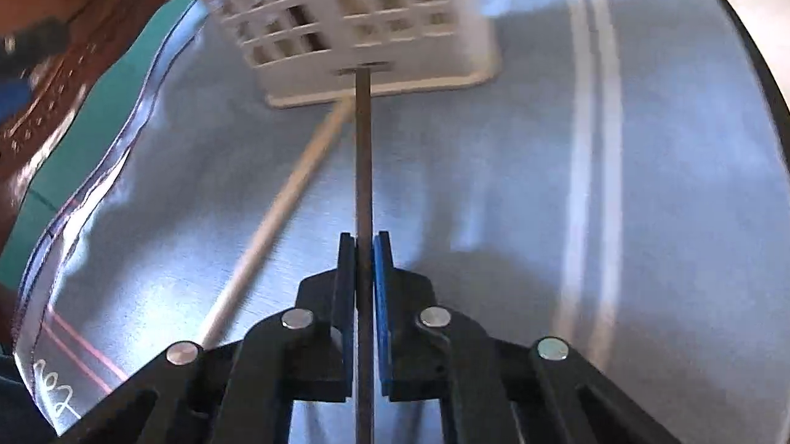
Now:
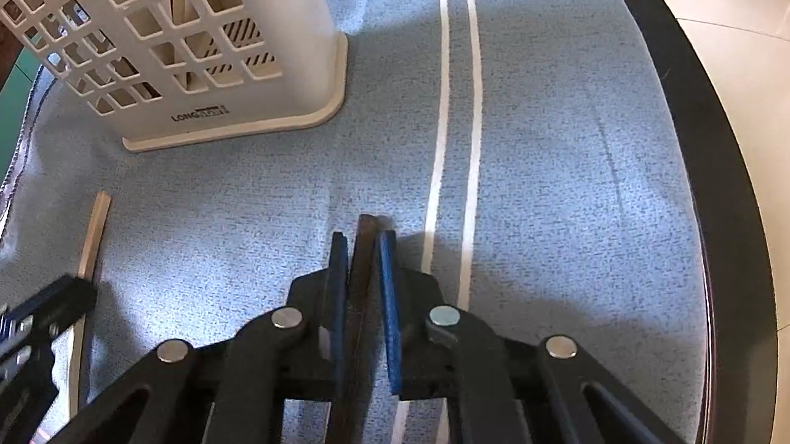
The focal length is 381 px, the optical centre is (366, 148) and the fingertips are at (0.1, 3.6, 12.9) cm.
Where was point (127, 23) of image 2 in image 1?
out of view
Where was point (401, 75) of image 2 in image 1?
[539, 52]
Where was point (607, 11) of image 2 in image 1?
[705, 11]
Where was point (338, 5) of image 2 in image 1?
out of view
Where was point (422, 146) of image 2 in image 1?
[565, 111]
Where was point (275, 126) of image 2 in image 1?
[434, 85]
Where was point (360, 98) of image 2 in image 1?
[507, 68]
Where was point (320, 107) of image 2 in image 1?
[478, 69]
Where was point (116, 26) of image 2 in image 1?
out of view
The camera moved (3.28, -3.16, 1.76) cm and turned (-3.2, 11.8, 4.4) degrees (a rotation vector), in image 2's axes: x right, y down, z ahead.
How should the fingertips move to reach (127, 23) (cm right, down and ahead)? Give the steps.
In image 1: out of view, so can't triangulate
Depth ≈ 11.3 cm
Right of the camera ≈ -8.7 cm
Down from the camera ≈ -4.6 cm
Offset = (right, down, depth) - fingertips = (-8.7, -4.6, 11.3) - (0.1, 3.6, 12.9) = (-8.8, -8.2, -1.6) cm
Would the fingertips close on that exact spot? no
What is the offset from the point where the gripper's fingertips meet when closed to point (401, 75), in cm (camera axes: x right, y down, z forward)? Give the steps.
In image 1: (539, 52)
Lens distortion: too large to triangulate
Depth ≈ 16.3 cm
Right of the camera = (x - centre x) * depth / focal length = (401 - 366) * 16.3 / 381 = 1.5 cm
Down from the camera = (y - centre y) * depth / focal length = (75 - 148) * 16.3 / 381 = -3.1 cm
Offset = (right, down, depth) - fingertips = (1.5, -3.1, 16.3) - (0.1, 3.6, 12.9) = (1.4, -6.7, 3.4) cm
Would the fingertips close on that exact spot? no
